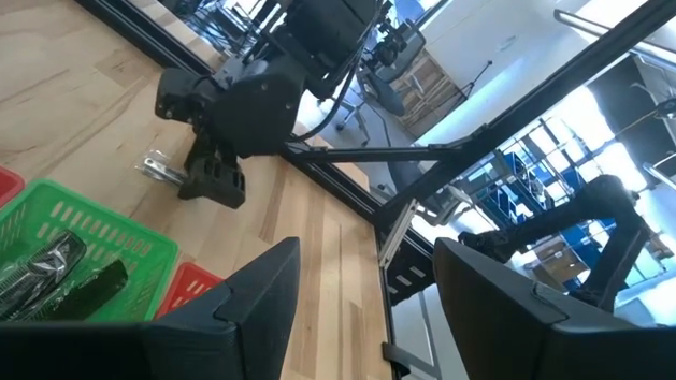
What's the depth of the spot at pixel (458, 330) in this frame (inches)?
3.5 in.
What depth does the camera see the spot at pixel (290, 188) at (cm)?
60.4 cm.
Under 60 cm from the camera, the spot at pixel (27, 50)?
Yes.
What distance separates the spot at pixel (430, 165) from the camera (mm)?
715 mm.
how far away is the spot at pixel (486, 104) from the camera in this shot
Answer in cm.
420.3 cm.
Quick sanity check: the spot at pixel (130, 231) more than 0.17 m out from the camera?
Yes.
